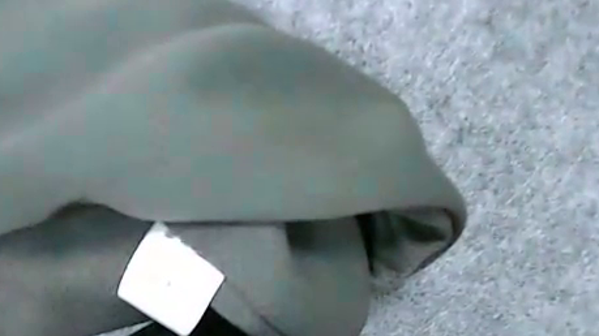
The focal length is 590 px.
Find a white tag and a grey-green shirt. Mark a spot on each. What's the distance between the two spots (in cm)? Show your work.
White tag: at (168, 278), depth ≈ 13.6 cm
Grey-green shirt: at (76, 123), depth ≈ 12.1 cm
Difference across the image ≈ 3.7 cm
Depth difference = 13.6 - 12.1 = 1.5 cm
Straight-line distance = √(difference across the image² + depth difference²) = √(3.7² + 1.5²) = 4.0 cm
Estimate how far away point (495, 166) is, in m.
0.14
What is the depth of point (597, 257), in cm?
14.7
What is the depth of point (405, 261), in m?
0.15
